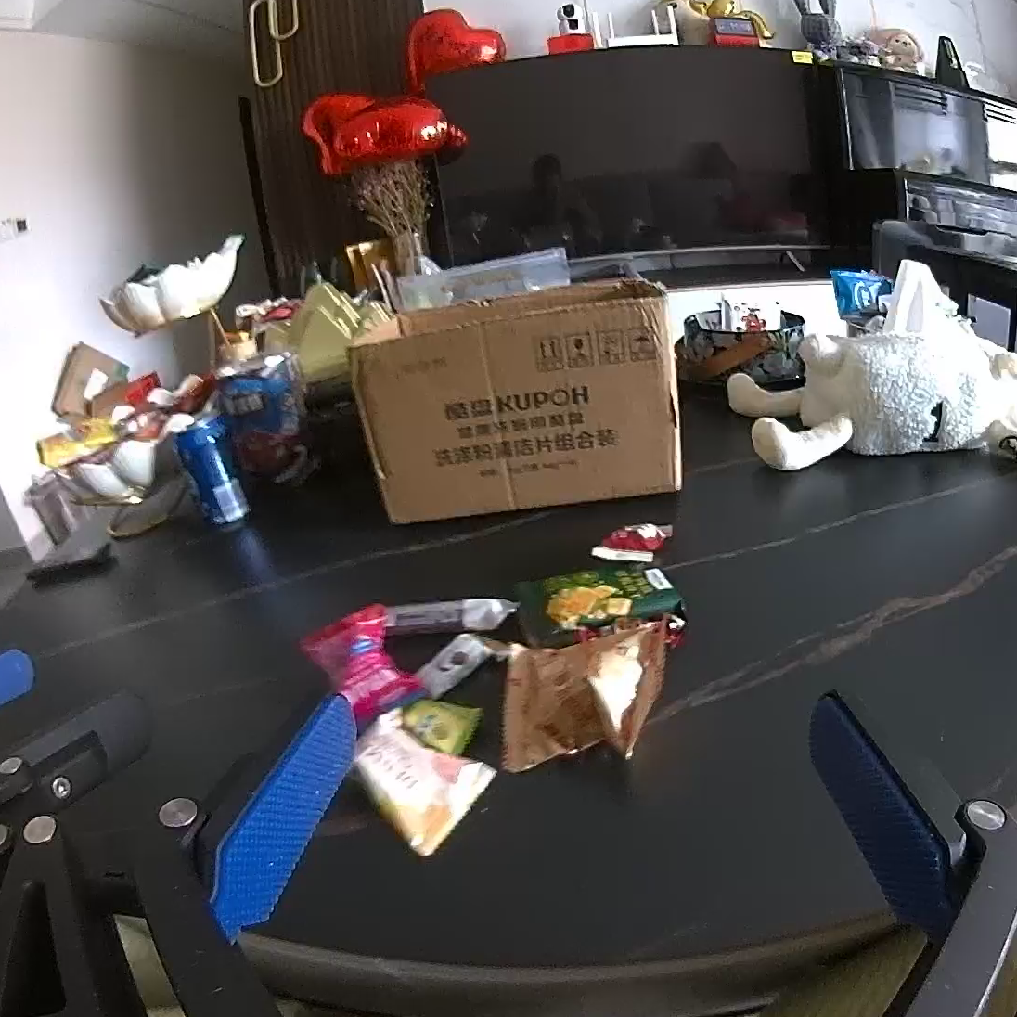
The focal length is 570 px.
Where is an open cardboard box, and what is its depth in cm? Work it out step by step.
Position in the image: (522, 400)
Endpoints: (362, 421), (678, 381)
Size in pixels = √((678 - 362)² + (421 - 381)²) = 319 px
Real size ≈ 23.2 cm
Depth = focal length × real size / size in pixels = 570 × 23.2 / 319 = 41.5 cm
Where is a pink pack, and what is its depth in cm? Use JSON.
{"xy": [359, 663], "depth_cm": 28.4}
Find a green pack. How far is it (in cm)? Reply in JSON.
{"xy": [596, 598], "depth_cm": 31.9}
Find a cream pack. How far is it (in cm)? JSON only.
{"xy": [419, 779], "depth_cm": 23.0}
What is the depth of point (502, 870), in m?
0.204
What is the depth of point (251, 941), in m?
0.171
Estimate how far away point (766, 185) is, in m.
1.543
